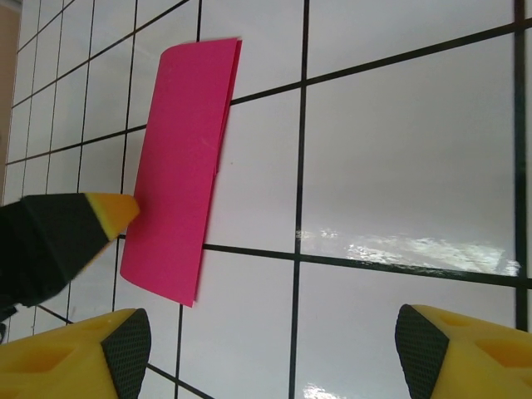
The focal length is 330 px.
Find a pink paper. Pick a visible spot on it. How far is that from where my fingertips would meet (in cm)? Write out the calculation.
Where the fingertips would meet: at (273, 324), depth ≈ 9.3 cm
Pink paper: at (193, 93), depth ≈ 25.2 cm
Ahead = object depth - fingertip depth = 25.2 - 9.3 = 15.9 cm
Right of the fingertips ≈ -5.8 cm
Down from the fingertips ≈ -11.9 cm
Distance = sqrt(ahead^2 + right^2 + down^2) = sqrt(15.9^2 + (-5.8)^2 + (-11.9)^2) = 20.7 cm
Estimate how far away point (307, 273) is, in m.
0.179
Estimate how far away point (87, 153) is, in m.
0.364
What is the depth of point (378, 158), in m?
0.159
